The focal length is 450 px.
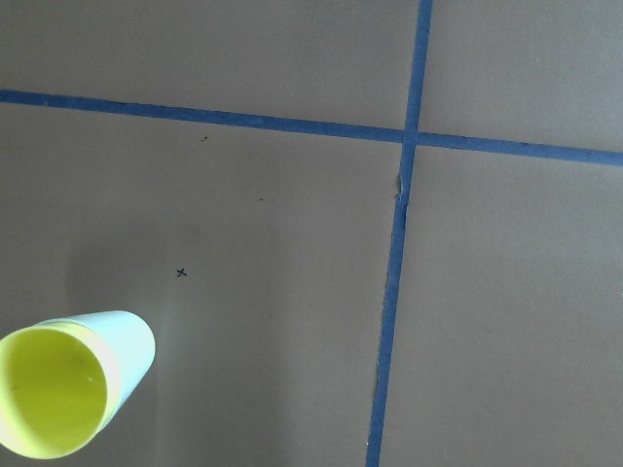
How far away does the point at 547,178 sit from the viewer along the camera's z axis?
345mm

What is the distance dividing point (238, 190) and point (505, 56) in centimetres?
23.0

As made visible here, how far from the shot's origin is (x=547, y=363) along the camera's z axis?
347 mm

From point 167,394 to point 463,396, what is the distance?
23.1 cm

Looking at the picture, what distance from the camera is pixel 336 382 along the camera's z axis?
0.351 metres

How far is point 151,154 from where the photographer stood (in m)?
0.352

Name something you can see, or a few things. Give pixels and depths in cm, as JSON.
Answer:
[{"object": "yellow cup", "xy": [49, 404], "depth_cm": 29.3}, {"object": "green cup", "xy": [131, 341], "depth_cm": 30.7}]

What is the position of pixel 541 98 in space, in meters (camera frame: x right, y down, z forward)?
(0.175, -0.102, 0.344)

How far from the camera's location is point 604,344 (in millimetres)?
346

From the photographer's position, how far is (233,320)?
352 mm

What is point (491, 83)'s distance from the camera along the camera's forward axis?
1.131 feet

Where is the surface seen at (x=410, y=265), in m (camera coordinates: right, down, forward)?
(0.075, 0.026, 0.348)

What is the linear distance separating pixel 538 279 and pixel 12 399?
0.370 metres

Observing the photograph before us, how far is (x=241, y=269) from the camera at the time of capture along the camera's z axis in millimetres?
351

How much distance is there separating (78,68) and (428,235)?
0.303 metres
